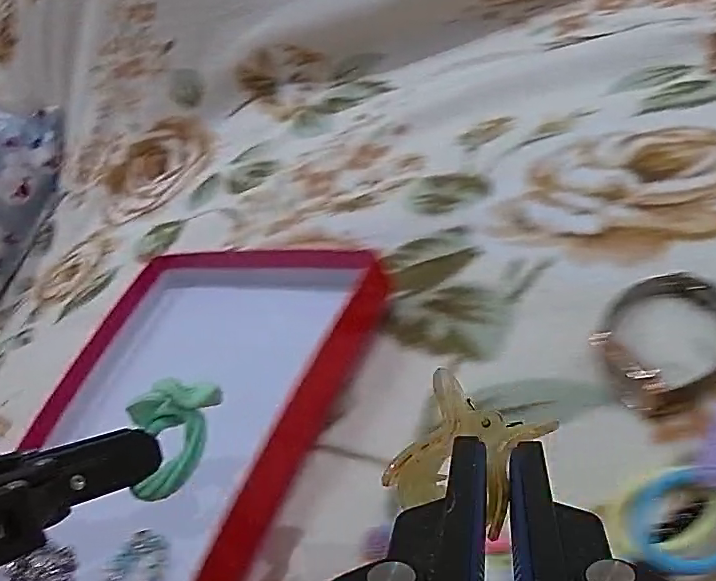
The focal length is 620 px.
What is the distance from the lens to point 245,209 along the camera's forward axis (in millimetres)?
541

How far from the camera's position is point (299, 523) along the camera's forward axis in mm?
257

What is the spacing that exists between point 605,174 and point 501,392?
0.480 ft

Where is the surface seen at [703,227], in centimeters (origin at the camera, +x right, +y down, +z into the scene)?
(16.0, -3.0, 25.4)

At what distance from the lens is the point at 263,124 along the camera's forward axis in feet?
2.009

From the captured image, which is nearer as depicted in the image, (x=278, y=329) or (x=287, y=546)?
(x=287, y=546)

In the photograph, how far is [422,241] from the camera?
1.206 feet

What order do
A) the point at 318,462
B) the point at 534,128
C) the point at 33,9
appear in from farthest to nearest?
the point at 33,9
the point at 534,128
the point at 318,462

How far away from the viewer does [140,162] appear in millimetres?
694

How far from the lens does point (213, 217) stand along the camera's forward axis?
0.565 m

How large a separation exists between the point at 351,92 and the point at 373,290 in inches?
12.31

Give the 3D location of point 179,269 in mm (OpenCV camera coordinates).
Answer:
(-136, -16, 453)

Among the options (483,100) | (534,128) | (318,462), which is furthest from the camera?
(483,100)

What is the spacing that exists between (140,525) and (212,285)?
18.7cm

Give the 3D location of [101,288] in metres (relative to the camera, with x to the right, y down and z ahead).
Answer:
(-0.268, -0.002, 0.600)

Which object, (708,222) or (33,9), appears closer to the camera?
(708,222)

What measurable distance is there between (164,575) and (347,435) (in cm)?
11.8

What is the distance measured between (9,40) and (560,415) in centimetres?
95.0

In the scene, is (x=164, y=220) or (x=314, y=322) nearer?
(x=314, y=322)

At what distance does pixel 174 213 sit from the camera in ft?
2.039

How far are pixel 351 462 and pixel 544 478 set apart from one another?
177 mm

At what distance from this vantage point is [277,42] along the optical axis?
58.5 cm

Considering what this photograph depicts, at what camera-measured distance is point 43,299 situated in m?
0.686
